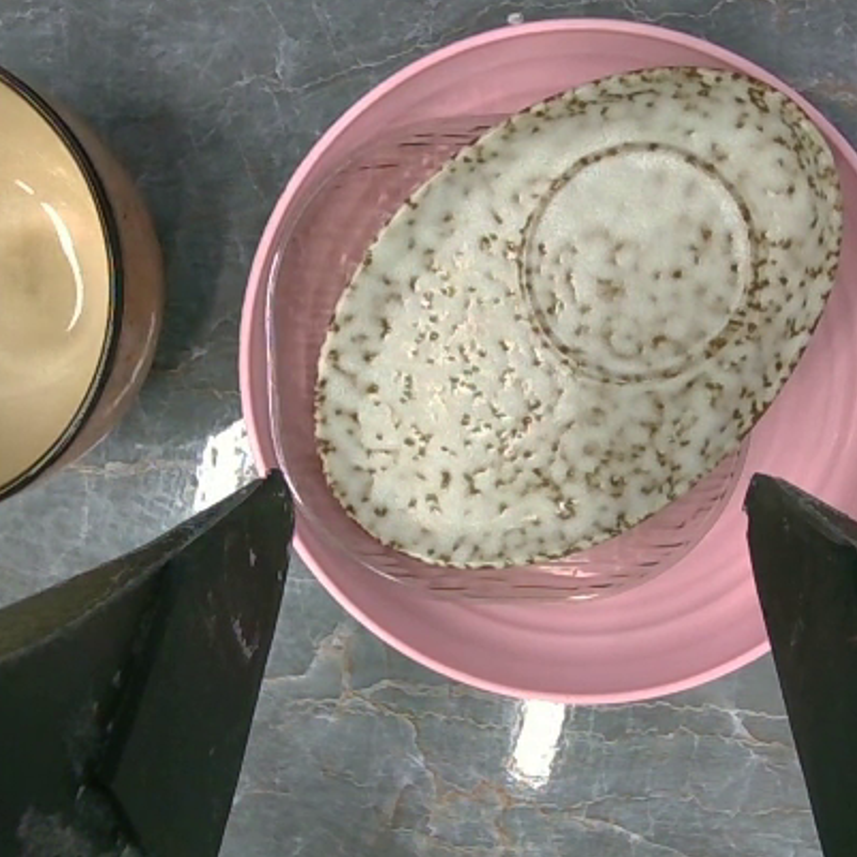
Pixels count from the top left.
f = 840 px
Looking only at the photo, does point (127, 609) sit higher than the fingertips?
no
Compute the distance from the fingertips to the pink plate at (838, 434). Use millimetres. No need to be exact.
144 mm
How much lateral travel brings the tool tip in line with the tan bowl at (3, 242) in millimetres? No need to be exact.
170 mm left
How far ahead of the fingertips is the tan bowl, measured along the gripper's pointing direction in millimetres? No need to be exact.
133 mm
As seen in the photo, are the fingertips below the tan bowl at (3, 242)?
yes
